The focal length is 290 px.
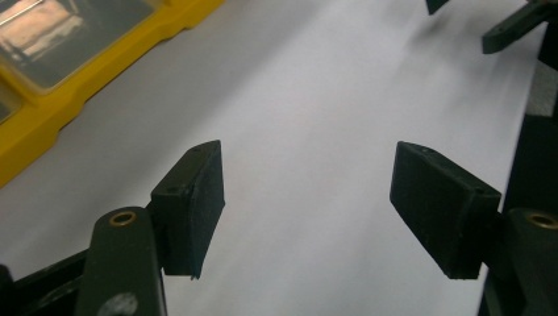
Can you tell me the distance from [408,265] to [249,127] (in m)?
0.15

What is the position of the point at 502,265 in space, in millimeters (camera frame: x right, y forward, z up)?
(53, 68, -26)

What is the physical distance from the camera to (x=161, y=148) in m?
0.20

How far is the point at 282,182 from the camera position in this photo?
0.21 metres

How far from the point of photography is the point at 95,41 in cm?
20.3

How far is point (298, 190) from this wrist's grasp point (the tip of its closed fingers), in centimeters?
9.9

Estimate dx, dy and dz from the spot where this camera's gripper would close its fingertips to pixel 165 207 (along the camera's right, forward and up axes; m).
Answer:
(-0.039, -0.040, -0.010)

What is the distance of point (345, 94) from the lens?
25.3 centimetres

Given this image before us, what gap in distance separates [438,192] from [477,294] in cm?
17.1

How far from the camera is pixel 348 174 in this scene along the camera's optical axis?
8.66 inches

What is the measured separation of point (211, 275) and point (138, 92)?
0.14 meters

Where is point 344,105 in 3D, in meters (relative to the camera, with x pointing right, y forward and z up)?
(0.056, 0.247, 0.045)

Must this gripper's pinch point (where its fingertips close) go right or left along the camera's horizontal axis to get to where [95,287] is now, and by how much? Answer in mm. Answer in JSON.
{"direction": "left", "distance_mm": 42}

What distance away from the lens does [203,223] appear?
8.3 cm

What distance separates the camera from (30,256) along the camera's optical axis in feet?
0.53

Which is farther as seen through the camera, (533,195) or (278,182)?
(533,195)

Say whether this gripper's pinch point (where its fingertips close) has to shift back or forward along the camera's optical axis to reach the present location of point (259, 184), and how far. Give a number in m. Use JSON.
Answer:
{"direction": "forward", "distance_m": 0.093}

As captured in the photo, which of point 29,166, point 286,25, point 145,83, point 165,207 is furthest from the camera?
point 286,25

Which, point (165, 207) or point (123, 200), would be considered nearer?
point (165, 207)

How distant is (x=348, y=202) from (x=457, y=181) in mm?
137

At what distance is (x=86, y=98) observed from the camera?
0.20m

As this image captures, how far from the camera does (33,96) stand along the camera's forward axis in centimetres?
17.3

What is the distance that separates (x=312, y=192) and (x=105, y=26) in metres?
0.20

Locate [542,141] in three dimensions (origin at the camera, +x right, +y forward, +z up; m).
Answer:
(0.255, 0.274, 0.016)

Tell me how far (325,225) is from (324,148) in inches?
2.42

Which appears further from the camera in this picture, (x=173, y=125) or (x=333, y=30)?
(x=333, y=30)

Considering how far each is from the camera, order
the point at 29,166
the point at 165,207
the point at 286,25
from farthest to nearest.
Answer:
1. the point at 286,25
2. the point at 29,166
3. the point at 165,207
